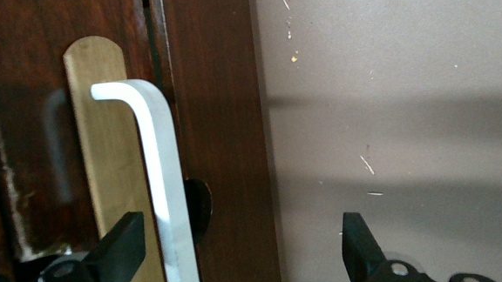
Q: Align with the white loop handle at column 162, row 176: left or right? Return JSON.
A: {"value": "left"}
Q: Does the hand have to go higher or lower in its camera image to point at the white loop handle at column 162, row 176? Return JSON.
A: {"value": "up"}
